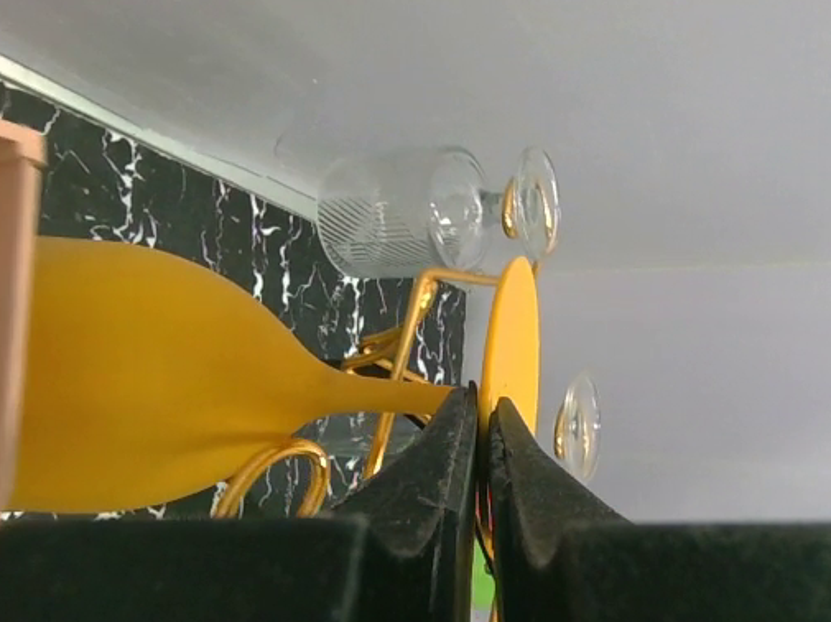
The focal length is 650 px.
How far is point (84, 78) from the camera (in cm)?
40.8
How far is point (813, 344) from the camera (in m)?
0.75
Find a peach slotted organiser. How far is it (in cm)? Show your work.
Pixel: (10, 152)
Edges: (9, 124), (9, 496)
Size in pixels = 496 − 124 = 372 px
True size ≈ 7.3 cm
Depth = focal length × true size / size in pixels = 650 × 7.3 / 372 = 12.8 cm
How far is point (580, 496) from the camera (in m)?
0.09
